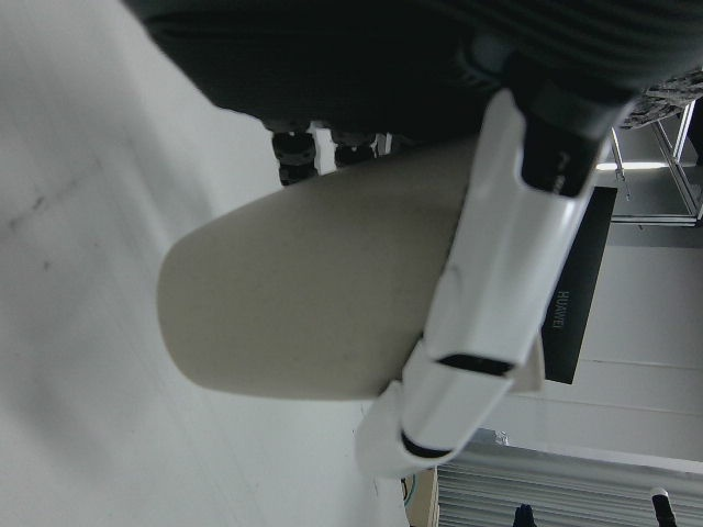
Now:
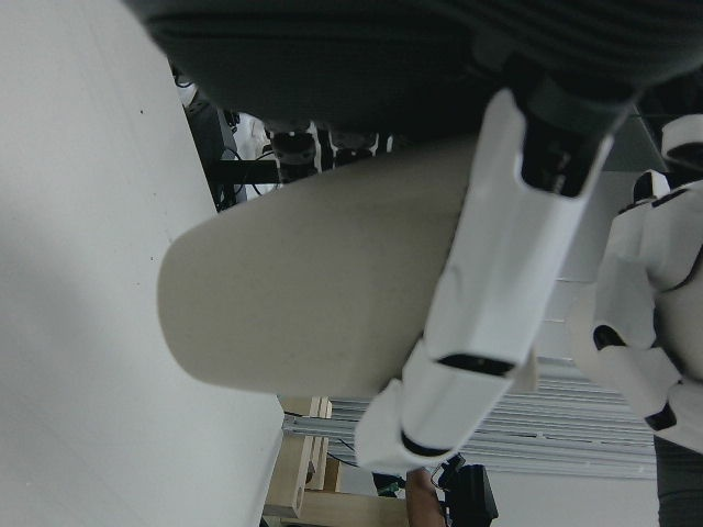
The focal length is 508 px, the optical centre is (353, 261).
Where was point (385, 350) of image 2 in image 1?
moved
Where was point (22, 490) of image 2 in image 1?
out of view
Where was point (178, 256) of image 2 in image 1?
moved
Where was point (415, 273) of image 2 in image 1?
moved
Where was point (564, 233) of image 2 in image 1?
on the gripper
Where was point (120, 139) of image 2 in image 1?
hidden
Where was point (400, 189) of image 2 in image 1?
moved
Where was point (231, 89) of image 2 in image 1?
on the gripper
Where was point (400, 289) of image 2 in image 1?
moved
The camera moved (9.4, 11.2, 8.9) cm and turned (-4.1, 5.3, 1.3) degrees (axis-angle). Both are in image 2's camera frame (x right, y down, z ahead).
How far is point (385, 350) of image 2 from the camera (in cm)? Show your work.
Same point in image 1: it moved, so can't triangulate
Estimated depth ≈ 11.0 cm
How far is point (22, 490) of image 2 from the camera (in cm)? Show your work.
Same point in image 1: out of view, so can't triangulate
Estimated depth ≈ 39.4 cm
